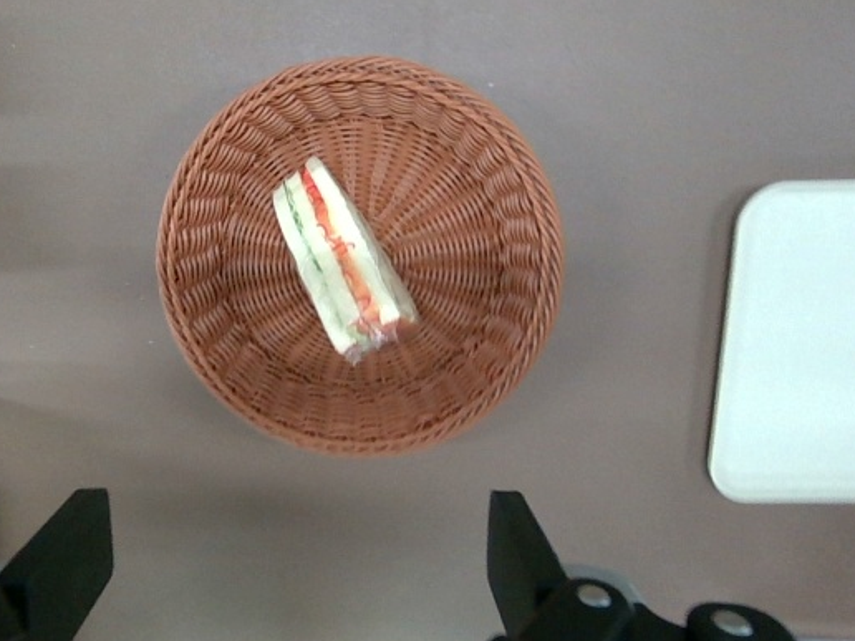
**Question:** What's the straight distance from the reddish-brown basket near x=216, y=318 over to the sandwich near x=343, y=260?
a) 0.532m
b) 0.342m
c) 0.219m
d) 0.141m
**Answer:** d

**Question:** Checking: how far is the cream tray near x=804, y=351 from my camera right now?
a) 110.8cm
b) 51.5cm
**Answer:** b

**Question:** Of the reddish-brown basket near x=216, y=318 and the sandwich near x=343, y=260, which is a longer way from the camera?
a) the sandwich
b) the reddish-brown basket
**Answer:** b

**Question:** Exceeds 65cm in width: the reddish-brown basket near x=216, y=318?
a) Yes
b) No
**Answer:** b

